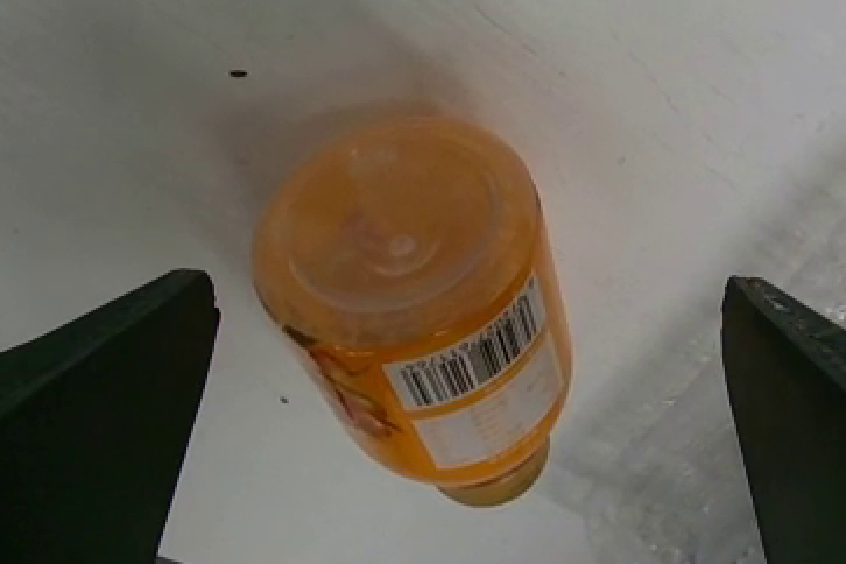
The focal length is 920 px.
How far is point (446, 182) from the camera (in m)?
0.196
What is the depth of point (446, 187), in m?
0.196
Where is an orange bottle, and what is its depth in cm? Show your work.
Position in the image: (402, 248)
Edges: (322, 387), (547, 236)
Apparent span = sqrt((547 - 322)^2 + (387 - 236)^2) = 271 px
True span: about 5.6 cm
Depth = focal length * true span / apparent span = 920 * 5.6 / 271 = 19.0 cm
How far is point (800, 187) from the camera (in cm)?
26.6
